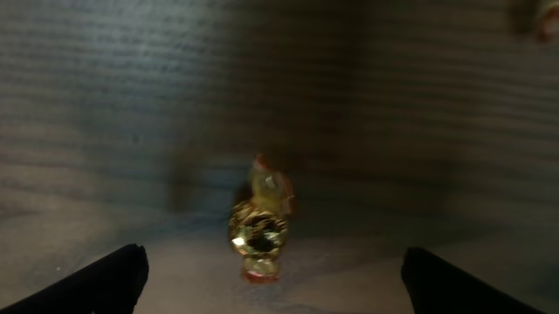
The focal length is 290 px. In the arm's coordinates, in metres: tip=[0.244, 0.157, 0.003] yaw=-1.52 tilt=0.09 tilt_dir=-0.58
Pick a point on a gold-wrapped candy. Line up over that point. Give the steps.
Gold-wrapped candy: pixel (260, 228)
Spot straight below the gripper: (278, 240)
Error right in the image ≈ -0.007 m
Error up in the image ≈ 0.004 m
Image right, in the arm's axes = (cos(yaw), sin(yaw)) = (cos(-1.52), sin(-1.52)) = (0.051, -0.999)
Image up, in the arm's axes = (-sin(yaw), cos(yaw)) = (0.999, 0.051)
Move = error right × image right + error up × image up = -0.007 × (0.051, -0.999) + 0.004 × (0.999, 0.051) = (0.004, 0.007) m
New position = tip + move = (0.244, 0.157) + (0.004, 0.007) = (0.248, 0.164) m
Distance to move = √(0.004² + 0.007²) = 0.008 m
Lined up before the move (within 0.02 m)? 0.008 < 0.02, so yes
